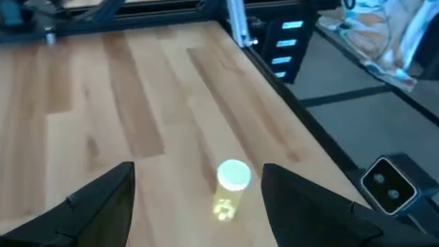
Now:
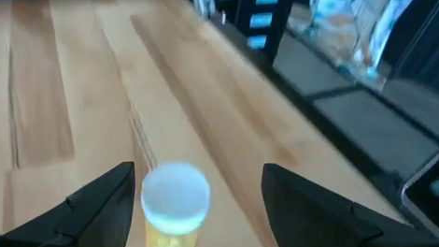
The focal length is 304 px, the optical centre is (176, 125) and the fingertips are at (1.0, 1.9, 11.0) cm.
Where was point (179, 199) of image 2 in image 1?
[237, 176]
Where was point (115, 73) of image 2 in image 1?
[181, 96]
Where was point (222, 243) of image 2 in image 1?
[253, 204]
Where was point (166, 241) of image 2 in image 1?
[223, 200]
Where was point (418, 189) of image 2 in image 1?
[368, 178]
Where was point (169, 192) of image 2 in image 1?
[232, 173]
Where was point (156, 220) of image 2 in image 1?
[226, 185]
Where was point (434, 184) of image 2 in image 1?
[376, 176]
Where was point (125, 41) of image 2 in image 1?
[185, 70]
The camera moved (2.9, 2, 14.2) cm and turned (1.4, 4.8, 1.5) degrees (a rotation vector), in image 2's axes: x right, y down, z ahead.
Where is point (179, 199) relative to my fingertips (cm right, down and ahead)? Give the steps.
In image 1: (237, 176)
Lens distortion: small
With the camera's turn undone = (237, 176) rotated by (-1.4, -4.8, -1.5) degrees = (212, 182)
Shift in x = 212 − 179 = 33 px
Pixels from centre = 212 − 176 = 36 px
Depth = (focal length × move right − pixels from centre × move ahead) ÷ shift = (304 × 2.9 − 36 × 14.2) ÷ 33 = (881.6 − 511.2) ÷ 33 = 370.4 ÷ 33 = 11.2 cm
Right of the camera = (x − centre x) × depth ÷ focal length = (179 − 176) × 11.2 ÷ 304 = 0.1 cm
Down from the camera = (y − centre y) × depth ÷ focal length = (199 − 125) × 11.2 ÷ 304 = 2.7 cm
Offset = (right, down, depth) − fingertips = (0.1, 2.7, 11.2) − (1.0, 1.9, 11.0) = (-0.9, 0.8, 0.2) cm
Would the fingertips close on that exact spot? yes
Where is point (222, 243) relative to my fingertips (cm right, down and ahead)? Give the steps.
In image 1: (253, 204)
Lens distortion: small
With the camera's turn undone = (253, 204) rotated by (-1.4, -4.8, -1.5) degrees = (229, 209)
Shift in y = 209 − 243 = -34 px
Pixels from centre = 209 − 125 = 84 px
Depth = (focal length × move down − pixels from centre × move ahead) ÷ shift = (304 × 2 − 84 × 14.2) ÷ (-34) = (608 − 1192.8) ÷ (-34) = -584.8 ÷ (-34) = 17.2 cm
Right of the camera = (x − centre x) × depth ÷ focal length = (222 − 176) × 17.2 ÷ 304 = 2.6 cm
Down from the camera = (y − centre y) × depth ÷ focal length = (243 − 125) × 17.2 ÷ 304 = 6.7 cm
Offset = (right, down, depth) − fingertips = (2.6, 6.7, 17.2) − (1.0, 1.9, 11.0) = (1.6, 4.8, 6.2) cm
Would the fingertips close on that exact spot? no
